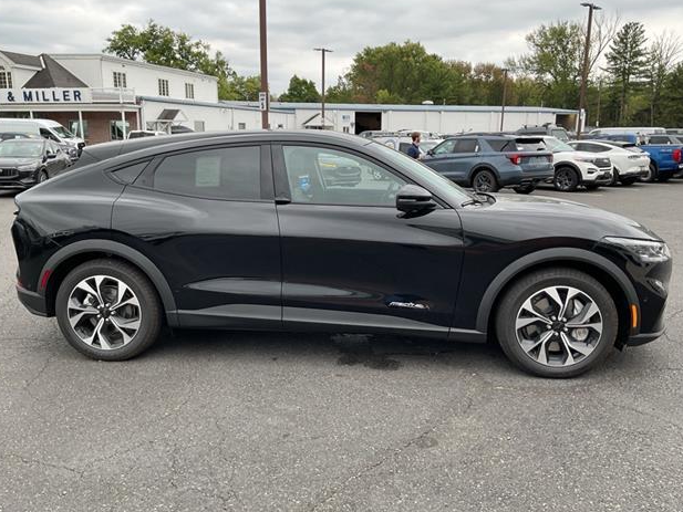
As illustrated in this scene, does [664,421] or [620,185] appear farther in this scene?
[620,185]

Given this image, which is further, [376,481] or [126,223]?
[126,223]

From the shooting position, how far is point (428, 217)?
3645 mm

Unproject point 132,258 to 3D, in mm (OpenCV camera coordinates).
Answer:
(-1444, 15, 3885)

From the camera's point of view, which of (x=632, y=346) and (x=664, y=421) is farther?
(x=632, y=346)

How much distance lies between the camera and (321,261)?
3721mm

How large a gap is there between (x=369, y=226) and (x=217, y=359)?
1495mm

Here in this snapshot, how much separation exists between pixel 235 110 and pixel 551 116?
37908 millimetres

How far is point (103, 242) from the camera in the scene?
12.8ft

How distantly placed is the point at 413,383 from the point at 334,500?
1271mm

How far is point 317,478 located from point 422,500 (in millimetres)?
505

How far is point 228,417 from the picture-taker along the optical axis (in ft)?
10.7

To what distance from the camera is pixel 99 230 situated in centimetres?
392

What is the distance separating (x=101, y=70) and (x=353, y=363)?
4450 centimetres

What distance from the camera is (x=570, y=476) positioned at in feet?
8.74

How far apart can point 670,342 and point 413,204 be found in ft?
8.05

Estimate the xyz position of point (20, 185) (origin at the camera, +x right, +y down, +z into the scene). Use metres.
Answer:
(-8.51, -1.88, 14.93)

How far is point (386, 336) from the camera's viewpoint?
4.49 m

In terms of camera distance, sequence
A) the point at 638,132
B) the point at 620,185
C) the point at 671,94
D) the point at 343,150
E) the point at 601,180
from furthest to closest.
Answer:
the point at 671,94
the point at 638,132
the point at 620,185
the point at 601,180
the point at 343,150

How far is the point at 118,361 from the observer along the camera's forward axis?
13.3 feet

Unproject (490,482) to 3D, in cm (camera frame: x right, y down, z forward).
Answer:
(69, 106, 262)

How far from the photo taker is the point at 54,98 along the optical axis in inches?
1483

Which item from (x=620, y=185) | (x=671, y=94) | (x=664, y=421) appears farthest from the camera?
(x=671, y=94)
